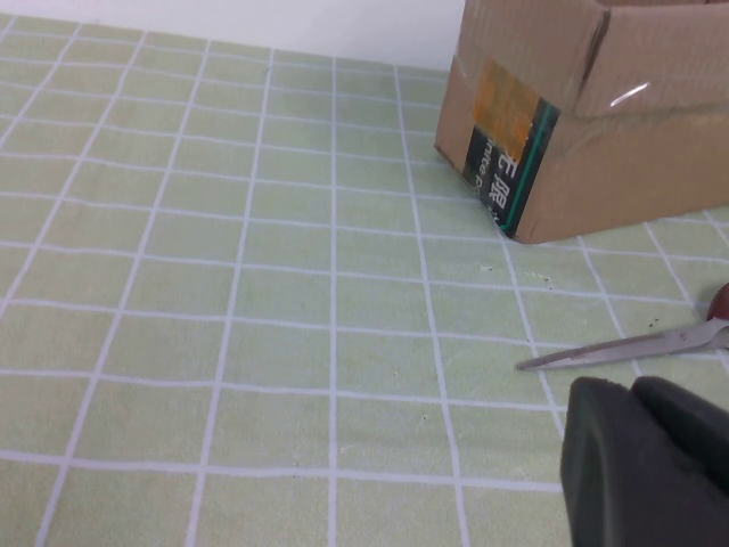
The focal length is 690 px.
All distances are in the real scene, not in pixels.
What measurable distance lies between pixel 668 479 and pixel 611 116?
300 mm

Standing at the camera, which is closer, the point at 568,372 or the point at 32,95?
the point at 568,372

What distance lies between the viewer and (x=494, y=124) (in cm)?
38.6

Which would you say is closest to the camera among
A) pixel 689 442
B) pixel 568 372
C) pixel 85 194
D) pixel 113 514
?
pixel 689 442

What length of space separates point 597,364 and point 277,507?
16.6 cm

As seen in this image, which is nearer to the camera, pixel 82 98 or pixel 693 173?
pixel 693 173

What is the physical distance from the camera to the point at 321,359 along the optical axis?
0.30 m

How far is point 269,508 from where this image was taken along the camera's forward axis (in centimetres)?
24.7

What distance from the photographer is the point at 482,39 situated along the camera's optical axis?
0.38 metres

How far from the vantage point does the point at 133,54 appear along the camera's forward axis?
0.51m

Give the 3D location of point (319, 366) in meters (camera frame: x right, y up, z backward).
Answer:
(-0.018, -0.037, -0.301)

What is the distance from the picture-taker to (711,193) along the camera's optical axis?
43.2 centimetres

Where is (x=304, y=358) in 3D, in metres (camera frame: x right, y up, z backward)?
(-0.024, -0.034, -0.303)

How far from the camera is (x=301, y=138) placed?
448 millimetres

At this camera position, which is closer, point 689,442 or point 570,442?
point 689,442

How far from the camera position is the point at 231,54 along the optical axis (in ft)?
1.73

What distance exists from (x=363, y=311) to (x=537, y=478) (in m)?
0.11

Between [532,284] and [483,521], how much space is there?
0.15m

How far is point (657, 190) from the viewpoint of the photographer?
405 millimetres

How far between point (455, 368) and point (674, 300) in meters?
0.14

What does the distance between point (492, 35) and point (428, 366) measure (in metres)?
0.18

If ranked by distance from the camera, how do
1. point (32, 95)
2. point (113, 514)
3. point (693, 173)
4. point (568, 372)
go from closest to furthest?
point (113, 514), point (568, 372), point (693, 173), point (32, 95)

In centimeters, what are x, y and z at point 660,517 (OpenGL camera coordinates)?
(3.0, -2.3, -6.9)
